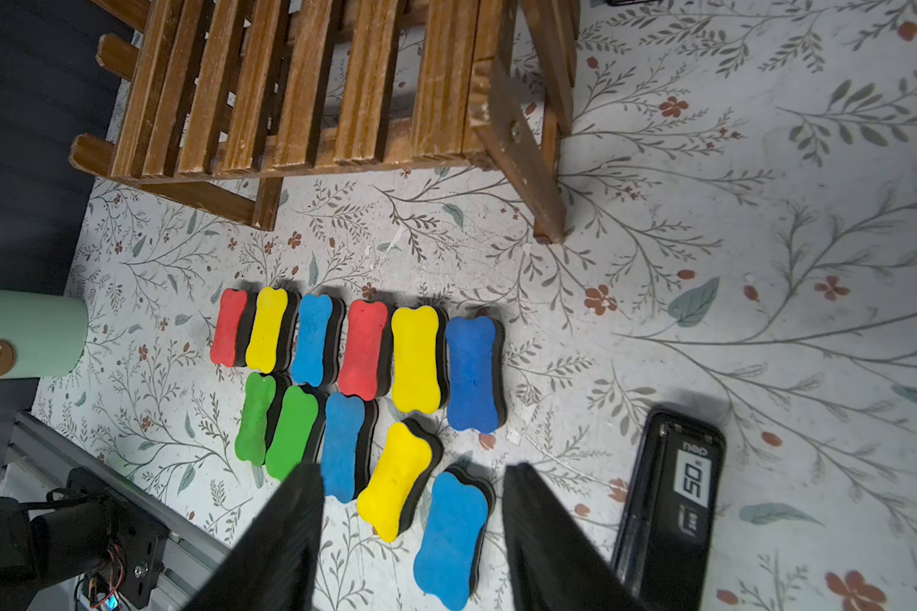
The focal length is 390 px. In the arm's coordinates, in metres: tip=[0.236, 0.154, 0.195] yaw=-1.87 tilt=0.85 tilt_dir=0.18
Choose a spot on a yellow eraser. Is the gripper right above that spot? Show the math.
Yellow eraser: pixel (416, 325)
Spot straight below the gripper: (552, 414)
Error right in the image ≈ -0.090 m
Error up in the image ≈ 0.056 m
Image right, in the arm's axes = (cos(yaw), sin(yaw)) = (cos(-1.87), sin(-1.87)) = (-0.295, -0.956)
Image up, in the arm's axes = (-sin(yaw), cos(yaw)) = (0.956, -0.295)
Move = error right · image right + error up · image up = -0.090 · (-0.295, -0.956) + 0.056 · (0.956, -0.295) = (0.080, 0.070) m
Goal = tip + move = (0.236, 0.154) + (0.080, 0.070) = (0.316, 0.224) m
Distance to move = √(0.080² + 0.070²) = 0.106 m
Lined up (within 0.02 m)? 0.106 ≥ 0.02, so no
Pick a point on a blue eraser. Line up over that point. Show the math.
Blue eraser: pixel (474, 337)
Spot straight below the gripper: (552, 414)
Error right in the image ≈ -0.044 m
Error up in the image ≈ 0.046 m
Image right, in the arm's axes = (cos(yaw), sin(yaw)) = (cos(-1.87), sin(-1.87)) = (-0.295, -0.956)
Image up, in the arm's axes = (-sin(yaw), cos(yaw)) = (0.956, -0.295)
Move = error right · image right + error up · image up = -0.044 · (-0.295, -0.956) + 0.046 · (0.956, -0.295) = (0.057, 0.028) m
Goal = tip + move = (0.236, 0.154) + (0.057, 0.028) = (0.293, 0.182) m
Distance to move = √(0.057² + 0.028²) = 0.064 m
Lined up already (within 0.02 m)? 0.064 ≥ 0.02, so no
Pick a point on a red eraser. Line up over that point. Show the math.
Red eraser: pixel (233, 301)
Spot straight below the gripper: (552, 414)
Error right in the image ≈ -0.296 m
Error up in the image ≈ 0.088 m
Image right, in the arm's axes = (cos(yaw), sin(yaw)) = (cos(-1.87), sin(-1.87)) = (-0.295, -0.956)
Image up, in the arm's axes = (-sin(yaw), cos(yaw)) = (0.956, -0.295)
Move = error right · image right + error up · image up = -0.296 · (-0.295, -0.956) + 0.088 · (0.956, -0.295) = (0.171, 0.257) m
Goal = tip + move = (0.236, 0.154) + (0.171, 0.257) = (0.407, 0.411) m
Distance to move = √(0.171² + 0.257²) = 0.309 m
Lined up already (within 0.02 m)? 0.309 ≥ 0.02, so no
